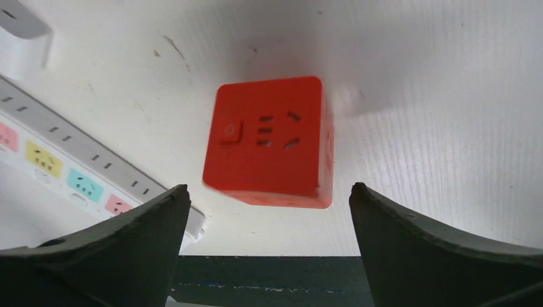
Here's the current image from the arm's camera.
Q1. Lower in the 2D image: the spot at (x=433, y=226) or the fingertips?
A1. The spot at (x=433, y=226)

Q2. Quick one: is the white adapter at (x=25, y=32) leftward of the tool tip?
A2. Yes

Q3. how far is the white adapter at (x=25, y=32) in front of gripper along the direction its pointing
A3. 10.3 cm

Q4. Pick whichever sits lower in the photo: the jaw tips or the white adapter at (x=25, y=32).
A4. The jaw tips

